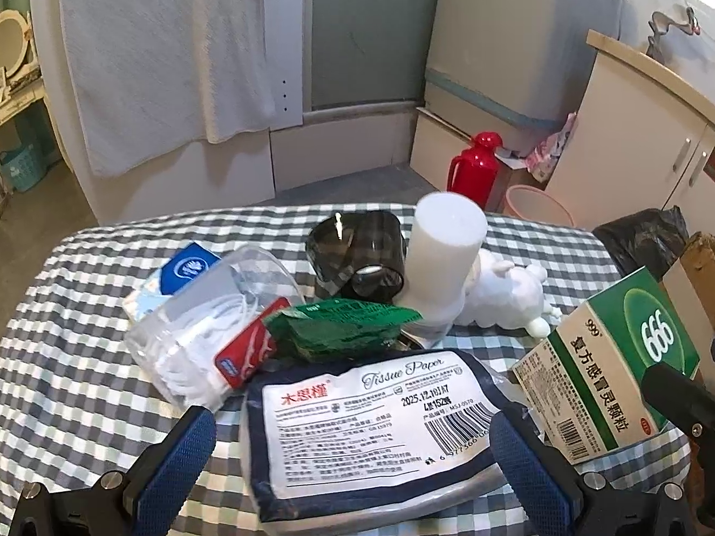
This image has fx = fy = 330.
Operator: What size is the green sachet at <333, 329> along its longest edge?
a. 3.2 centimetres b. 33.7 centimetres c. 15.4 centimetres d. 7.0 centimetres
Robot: d.
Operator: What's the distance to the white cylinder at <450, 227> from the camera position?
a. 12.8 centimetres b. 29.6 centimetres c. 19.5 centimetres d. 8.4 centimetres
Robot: a.
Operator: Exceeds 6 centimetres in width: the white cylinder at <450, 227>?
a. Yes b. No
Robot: b.
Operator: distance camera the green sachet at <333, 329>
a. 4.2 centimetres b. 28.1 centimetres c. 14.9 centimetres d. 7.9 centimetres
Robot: c.
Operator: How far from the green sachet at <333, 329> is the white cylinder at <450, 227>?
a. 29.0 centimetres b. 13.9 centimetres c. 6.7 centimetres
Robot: c.
